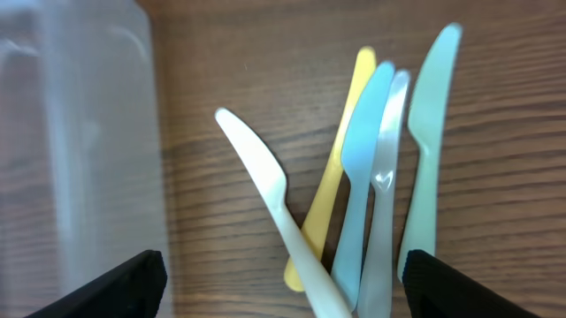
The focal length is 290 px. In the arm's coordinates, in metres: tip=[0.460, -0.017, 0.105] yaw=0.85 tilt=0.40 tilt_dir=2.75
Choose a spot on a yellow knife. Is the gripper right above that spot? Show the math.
Yellow knife: at (317, 221)
Spot straight below the gripper: (302, 199)
Error right in the picture ~ 0.010 m
Error up in the picture ~ -0.015 m
Picture right, in the arm's axes = (cos(yaw), sin(yaw)) = (cos(0.85), sin(0.85)) = (0.660, 0.751)
Picture up, in the arm's axes = (-sin(yaw), cos(yaw)) = (-0.751, 0.660)
Move = error right * picture right + error up * picture up = 0.010 * (0.660, 0.751) + (-0.015) * (-0.751, 0.660) = (0.018, -0.002) m
Goal = tip + move = (0.460, -0.017) + (0.018, -0.002) = (0.478, -0.019) m
Length of the move = sqrt(0.018**2 + (-0.002)**2) = 0.018 m
Lined up (within 0.02 m)? 0.018 < 0.02, so yes
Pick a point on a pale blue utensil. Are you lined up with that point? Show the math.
Pale blue utensil: at (358, 149)
Spot straight below the gripper: (302, 199)
Error right in the picture ~ 0.038 m
Error up in the picture ~ 0.036 m
Picture right, in the arm's axes = (cos(yaw), sin(yaw)) = (cos(0.85), sin(0.85)) = (0.660, 0.751)
Picture up, in the arm's axes = (-sin(yaw), cos(yaw)) = (-0.751, 0.660)
Move = error right * picture right + error up * picture up = 0.038 * (0.660, 0.751) + 0.036 * (-0.751, 0.660) = (-0.002, 0.052) m
Goal = tip + move = (0.460, -0.017) + (-0.002, 0.052) = (0.458, 0.035) m
Length of the move = sqrt((-0.002)**2 + 0.052**2) = 0.052 m
Lined up (within 0.02 m)? 0.052 >= 0.02, so no
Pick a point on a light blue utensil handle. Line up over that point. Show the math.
Light blue utensil handle: at (347, 268)
Spot straight below the gripper: (302, 199)
Error right in the picture ~ 0.032 m
Error up in the picture ~ -0.047 m
Picture right, in the arm's axes = (cos(yaw), sin(yaw)) = (cos(0.85), sin(0.85)) = (0.660, 0.751)
Picture up, in the arm's axes = (-sin(yaw), cos(yaw)) = (-0.751, 0.660)
Move = error right * picture right + error up * picture up = 0.032 * (0.660, 0.751) + (-0.047) * (-0.751, 0.660) = (0.056, -0.007) m
Goal = tip + move = (0.460, -0.017) + (0.056, -0.007) = (0.516, -0.024) m
Length of the move = sqrt(0.056**2 + (-0.007)**2) = 0.056 m
Already lined up (within 0.02 m)? 0.056 >= 0.02, so no
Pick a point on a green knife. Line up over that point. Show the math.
Green knife: at (427, 113)
Spot straight below the gripper: (302, 199)
Error right in the picture ~ 0.083 m
Error up in the picture ~ 0.061 m
Picture right, in the arm's axes = (cos(yaw), sin(yaw)) = (cos(0.85), sin(0.85)) = (0.660, 0.751)
Picture up, in the arm's axes = (-sin(yaw), cos(yaw)) = (-0.751, 0.660)
Move = error right * picture right + error up * picture up = 0.083 * (0.660, 0.751) + 0.061 * (-0.751, 0.660) = (0.009, 0.103) m
Goal = tip + move = (0.460, -0.017) + (0.009, 0.103) = (0.469, 0.086) m
Length of the move = sqrt(0.009**2 + 0.103**2) = 0.103 m
Already lined up (within 0.02 m)? 0.103 >= 0.02, so no
